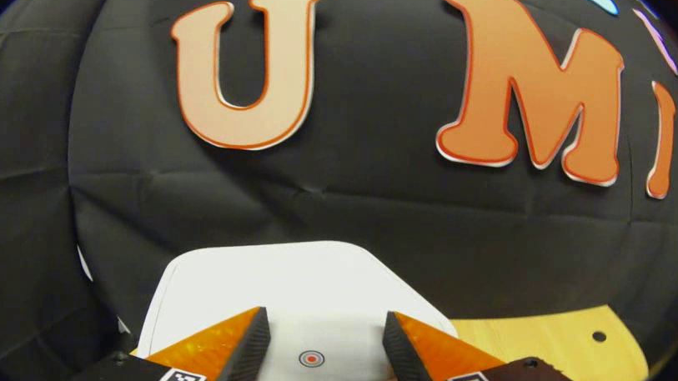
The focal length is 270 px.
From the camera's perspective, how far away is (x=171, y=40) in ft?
1.302

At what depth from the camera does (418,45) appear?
32.1 centimetres

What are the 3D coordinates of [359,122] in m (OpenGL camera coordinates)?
(0.032, 0.115, -0.388)

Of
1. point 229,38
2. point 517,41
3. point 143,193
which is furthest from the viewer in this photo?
point 143,193

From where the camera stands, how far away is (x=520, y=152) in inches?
13.62

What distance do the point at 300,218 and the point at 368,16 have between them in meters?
0.409

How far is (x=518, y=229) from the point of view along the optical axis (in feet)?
1.309

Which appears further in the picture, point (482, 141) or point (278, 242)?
point (278, 242)

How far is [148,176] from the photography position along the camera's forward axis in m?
0.501

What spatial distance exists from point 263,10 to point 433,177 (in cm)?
41.6

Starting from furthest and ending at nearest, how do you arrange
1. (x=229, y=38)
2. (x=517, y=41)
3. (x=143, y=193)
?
(x=143, y=193) → (x=229, y=38) → (x=517, y=41)

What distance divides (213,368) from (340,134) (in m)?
0.377

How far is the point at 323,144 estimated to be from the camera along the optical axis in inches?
16.31

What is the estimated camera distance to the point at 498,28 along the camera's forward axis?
0.895 feet

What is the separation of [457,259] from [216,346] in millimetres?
457

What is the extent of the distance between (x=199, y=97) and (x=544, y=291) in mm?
876

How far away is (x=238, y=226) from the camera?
0.541 m

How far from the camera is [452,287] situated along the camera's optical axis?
1.578 feet

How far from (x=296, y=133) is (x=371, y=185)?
0.153 m

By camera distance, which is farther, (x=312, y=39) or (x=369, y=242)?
(x=369, y=242)

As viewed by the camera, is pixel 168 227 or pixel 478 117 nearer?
pixel 478 117

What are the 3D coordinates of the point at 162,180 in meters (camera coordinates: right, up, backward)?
(-0.397, 0.029, -0.506)

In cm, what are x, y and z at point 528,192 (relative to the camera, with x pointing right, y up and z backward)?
(31.9, 0.0, -36.8)
